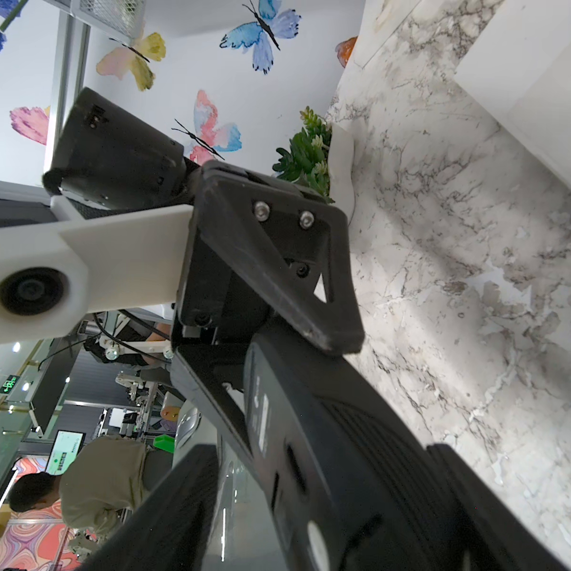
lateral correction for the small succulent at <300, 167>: Left
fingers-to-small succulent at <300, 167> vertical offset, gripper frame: 3.3 centimeters up
